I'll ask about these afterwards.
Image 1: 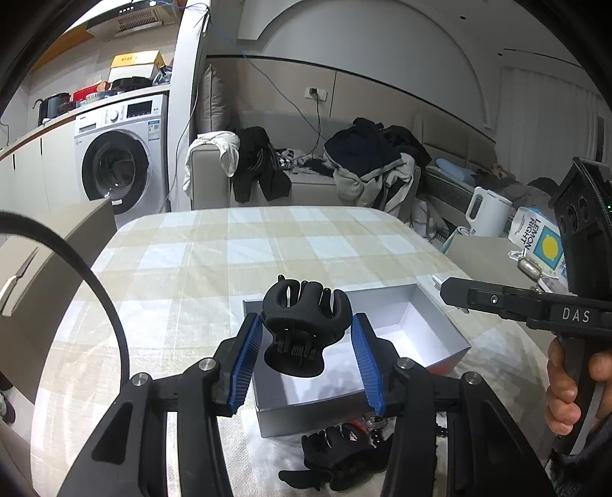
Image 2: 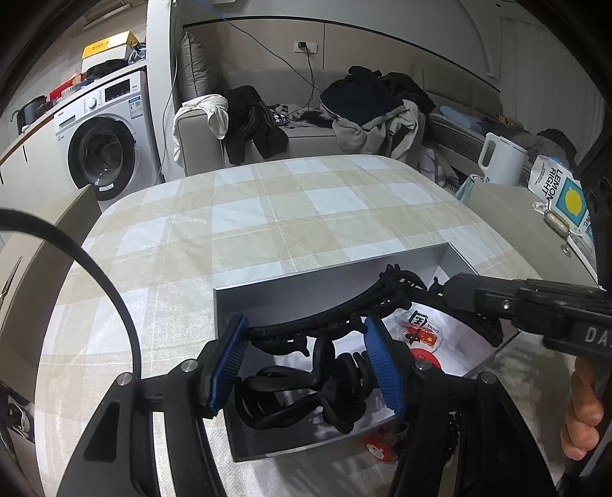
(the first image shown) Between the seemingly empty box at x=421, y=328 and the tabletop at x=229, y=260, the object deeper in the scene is the tabletop.
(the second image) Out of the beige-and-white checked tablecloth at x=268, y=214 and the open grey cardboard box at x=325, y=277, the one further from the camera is the beige-and-white checked tablecloth.
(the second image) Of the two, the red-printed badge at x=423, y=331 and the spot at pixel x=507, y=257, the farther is the spot at pixel x=507, y=257.
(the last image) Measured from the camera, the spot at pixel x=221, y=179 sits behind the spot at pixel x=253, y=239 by 13.1 cm.
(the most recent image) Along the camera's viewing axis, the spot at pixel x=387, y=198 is 35.9 cm out.
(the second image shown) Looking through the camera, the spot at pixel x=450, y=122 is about 145.2 cm away.
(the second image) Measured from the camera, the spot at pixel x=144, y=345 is 16.3 cm away.
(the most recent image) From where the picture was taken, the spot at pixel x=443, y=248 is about 17.1 cm away.
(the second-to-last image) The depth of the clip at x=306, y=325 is 10.6 cm.
